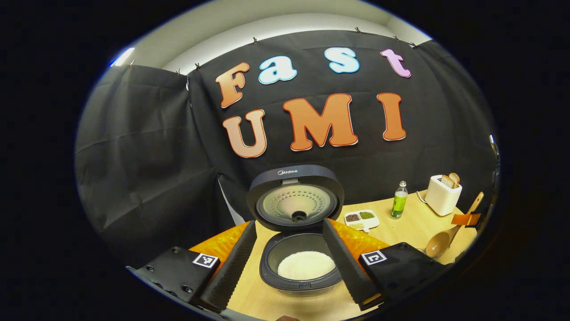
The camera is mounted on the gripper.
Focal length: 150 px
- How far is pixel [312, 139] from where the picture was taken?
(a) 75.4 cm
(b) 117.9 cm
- (a)
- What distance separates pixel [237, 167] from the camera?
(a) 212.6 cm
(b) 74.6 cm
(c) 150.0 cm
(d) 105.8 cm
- (d)
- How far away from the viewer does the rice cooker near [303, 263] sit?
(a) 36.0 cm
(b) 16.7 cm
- (a)
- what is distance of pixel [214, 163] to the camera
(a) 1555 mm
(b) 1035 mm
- (b)
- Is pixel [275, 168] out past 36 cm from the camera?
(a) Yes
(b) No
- (a)
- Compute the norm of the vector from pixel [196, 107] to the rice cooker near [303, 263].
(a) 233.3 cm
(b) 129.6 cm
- (b)
